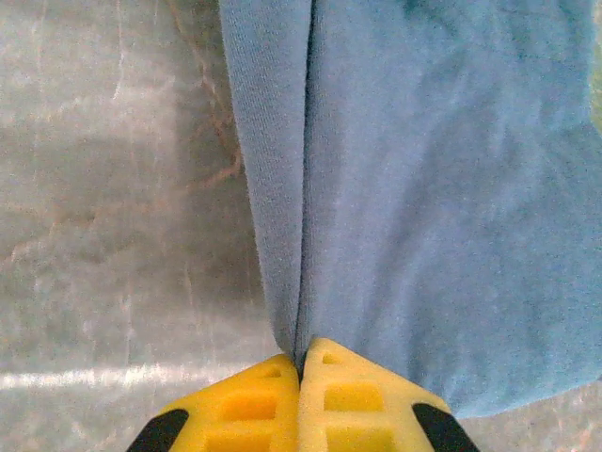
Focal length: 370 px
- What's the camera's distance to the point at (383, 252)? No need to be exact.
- 17 cm
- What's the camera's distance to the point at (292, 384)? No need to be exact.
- 7 cm
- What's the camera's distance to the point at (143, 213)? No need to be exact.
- 13 cm
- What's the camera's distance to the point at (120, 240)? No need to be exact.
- 13 cm
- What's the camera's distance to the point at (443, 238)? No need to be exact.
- 19 cm
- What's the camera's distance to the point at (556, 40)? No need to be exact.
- 21 cm
